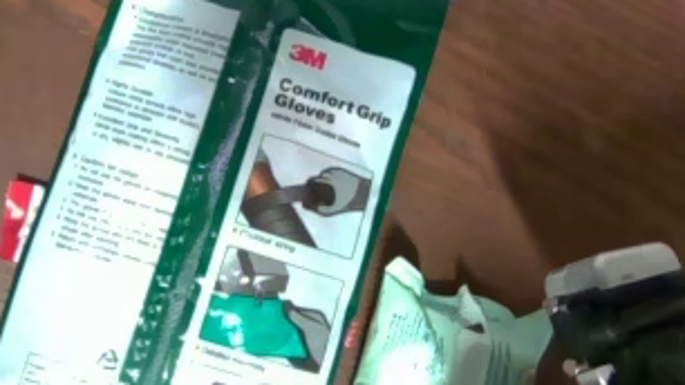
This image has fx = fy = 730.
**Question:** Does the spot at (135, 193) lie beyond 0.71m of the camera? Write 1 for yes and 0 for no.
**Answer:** 0

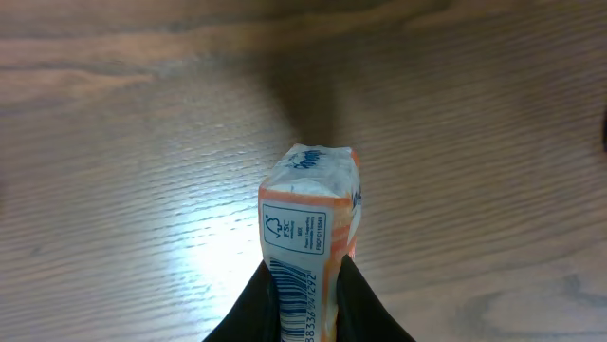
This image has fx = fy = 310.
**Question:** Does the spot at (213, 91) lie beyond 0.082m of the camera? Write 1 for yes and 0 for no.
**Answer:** 1

